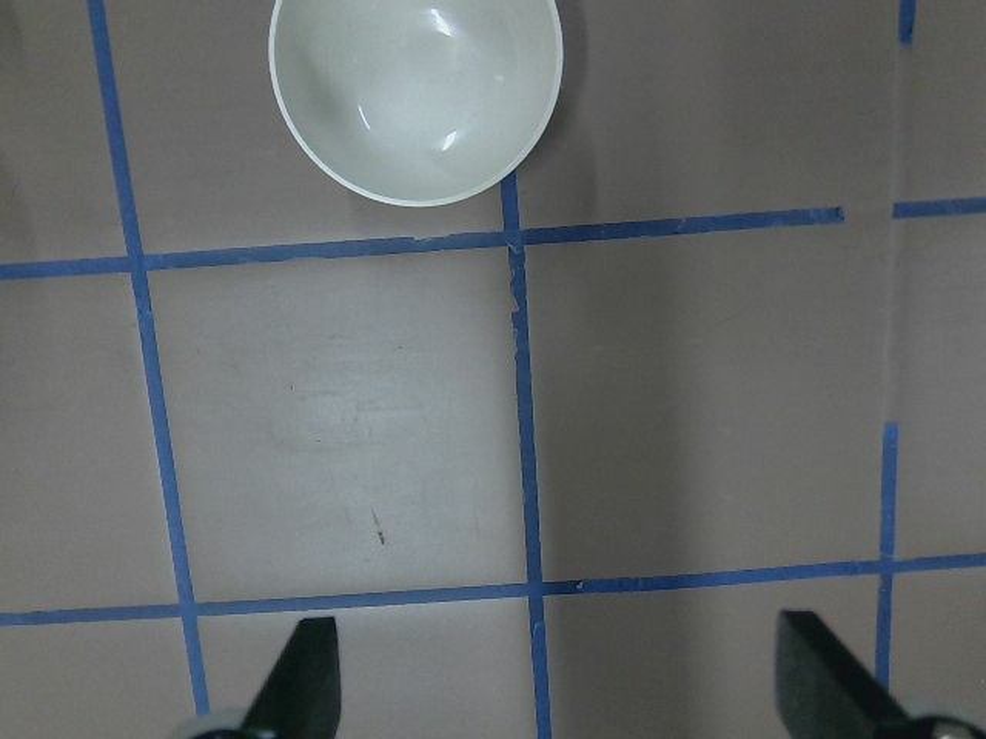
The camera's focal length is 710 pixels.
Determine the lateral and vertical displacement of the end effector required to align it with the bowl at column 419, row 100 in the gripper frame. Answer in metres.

0.061 m to the left, then 0.190 m up

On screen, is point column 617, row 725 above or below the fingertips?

below

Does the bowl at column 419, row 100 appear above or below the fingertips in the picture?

above

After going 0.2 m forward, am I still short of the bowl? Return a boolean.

true

